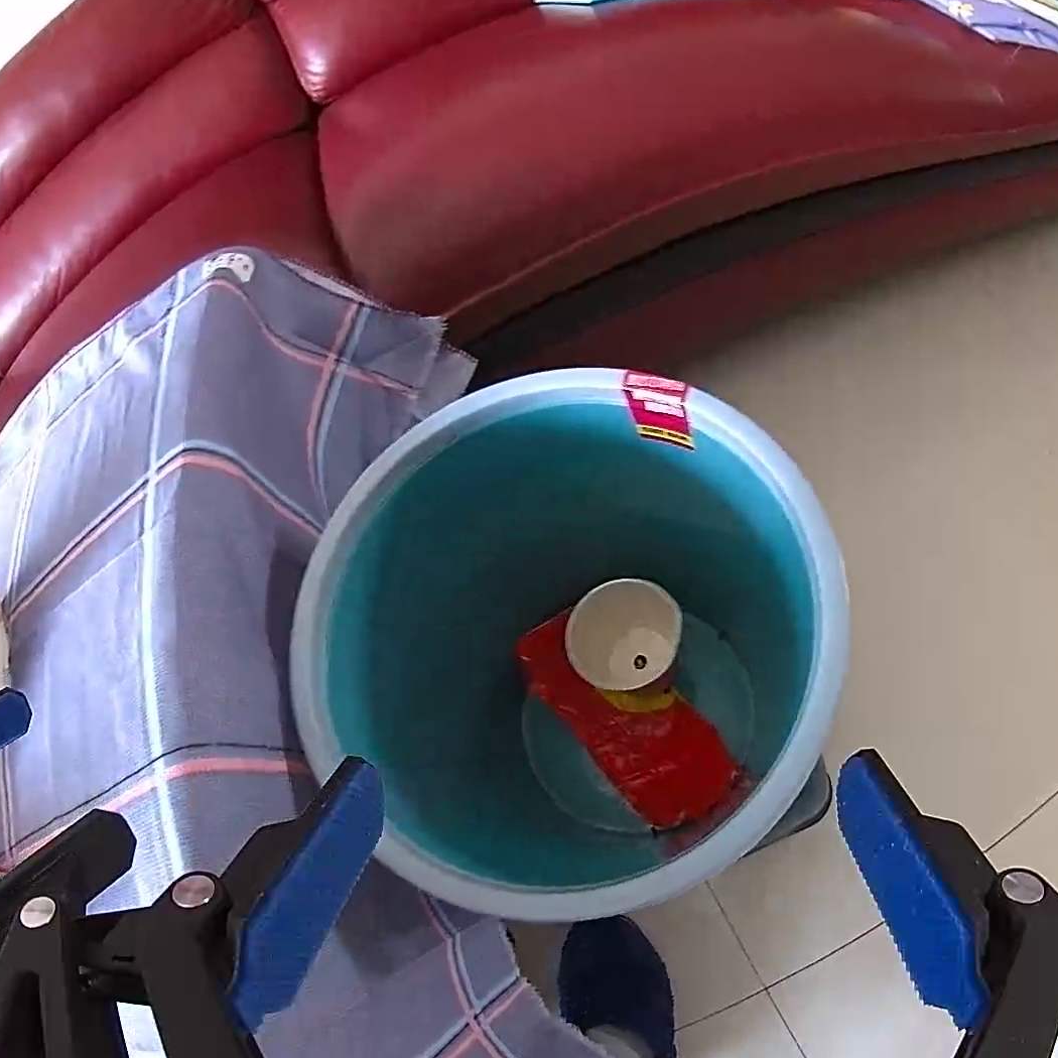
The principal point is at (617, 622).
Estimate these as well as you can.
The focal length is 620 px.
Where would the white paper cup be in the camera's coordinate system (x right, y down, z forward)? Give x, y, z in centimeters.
[1.1, 2.1, 39.2]
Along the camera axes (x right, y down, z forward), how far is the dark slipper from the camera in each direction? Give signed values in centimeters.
[0.9, 35.1, 48.6]
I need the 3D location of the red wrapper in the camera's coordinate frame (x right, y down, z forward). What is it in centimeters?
[2.8, 10.5, 43.3]
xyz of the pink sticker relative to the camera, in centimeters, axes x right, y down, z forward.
[2.2, -8.4, 26.5]
